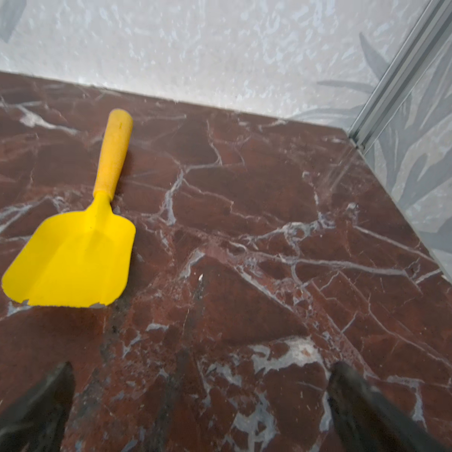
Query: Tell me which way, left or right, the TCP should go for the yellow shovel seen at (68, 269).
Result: The yellow shovel seen at (68, 269)? left.
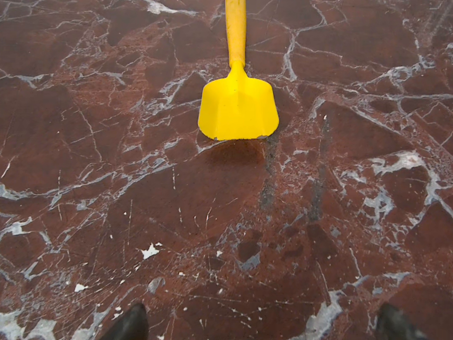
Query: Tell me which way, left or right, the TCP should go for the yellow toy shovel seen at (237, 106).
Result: The yellow toy shovel seen at (237, 106)? left.
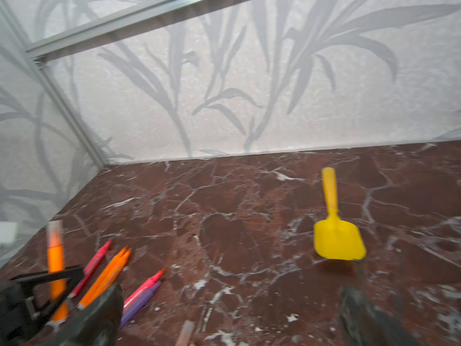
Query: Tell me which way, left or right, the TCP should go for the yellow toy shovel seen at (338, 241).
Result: The yellow toy shovel seen at (338, 241)? right.
